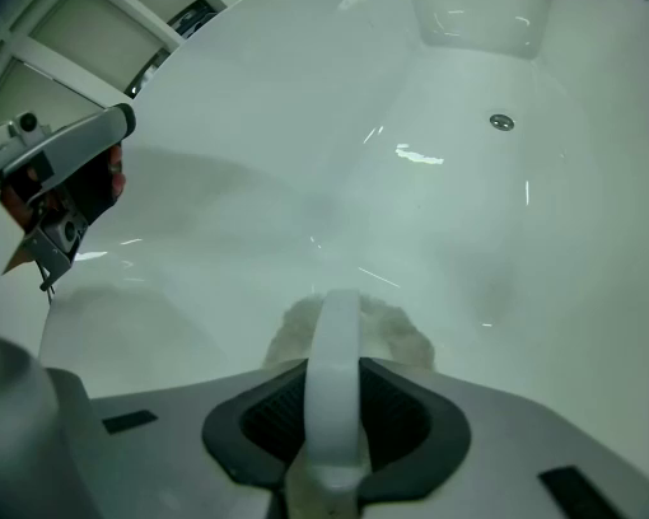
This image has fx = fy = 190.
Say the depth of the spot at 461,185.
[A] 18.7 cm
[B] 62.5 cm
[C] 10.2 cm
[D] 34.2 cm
[D]
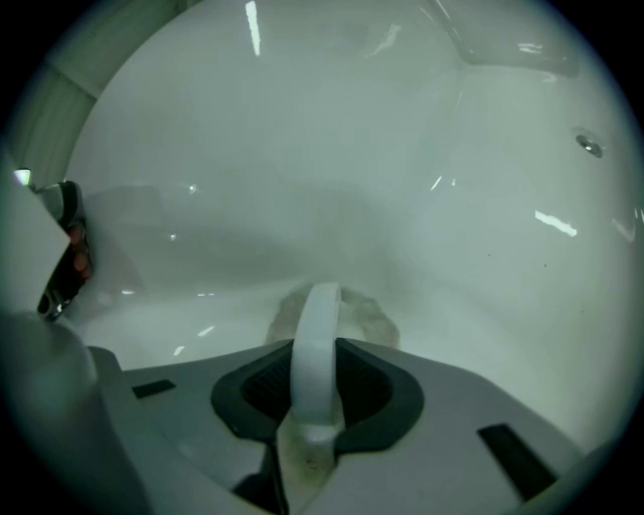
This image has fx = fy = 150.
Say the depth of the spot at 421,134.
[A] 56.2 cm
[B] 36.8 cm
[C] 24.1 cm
[C]
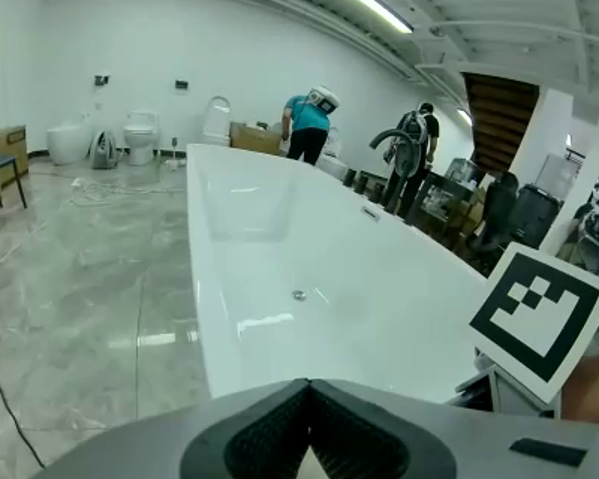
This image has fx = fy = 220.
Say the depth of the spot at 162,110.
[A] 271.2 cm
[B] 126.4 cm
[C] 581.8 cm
[A]
